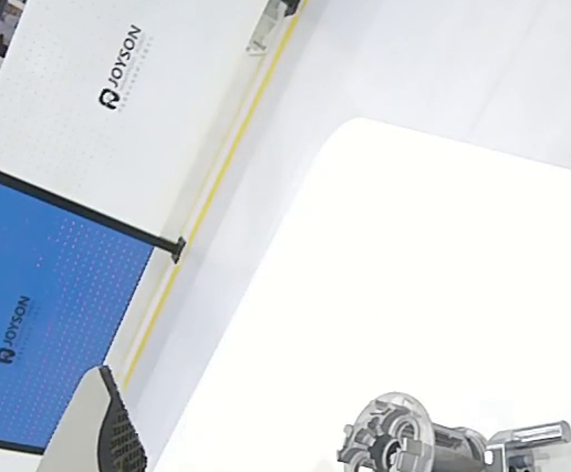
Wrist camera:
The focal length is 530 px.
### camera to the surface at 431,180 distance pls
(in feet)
1.2 feet

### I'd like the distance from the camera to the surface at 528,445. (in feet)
0.7 feet

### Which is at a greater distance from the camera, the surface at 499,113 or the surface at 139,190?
the surface at 139,190

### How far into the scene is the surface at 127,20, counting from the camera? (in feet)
8.9 feet

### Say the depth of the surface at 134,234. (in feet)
9.6 feet

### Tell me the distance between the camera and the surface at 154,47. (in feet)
9.0 feet

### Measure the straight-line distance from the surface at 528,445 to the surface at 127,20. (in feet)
9.2 feet

